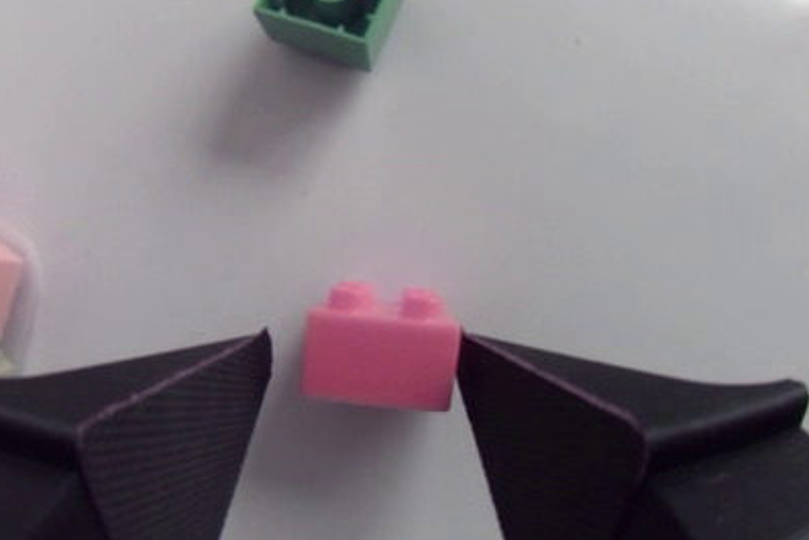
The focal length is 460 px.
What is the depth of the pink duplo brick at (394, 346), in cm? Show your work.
Actual span ≈ 3.1 cm
Edges: (305, 338), (457, 353)
Span in pixels = √((457 - 305)² + (353 - 338)²) = 153 px
Depth = focal length · actual span / span in pixels = 460 · 3.1 / 153 = 9.3 cm
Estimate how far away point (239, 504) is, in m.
0.123
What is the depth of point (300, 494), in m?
0.122
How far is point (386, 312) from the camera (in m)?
0.095
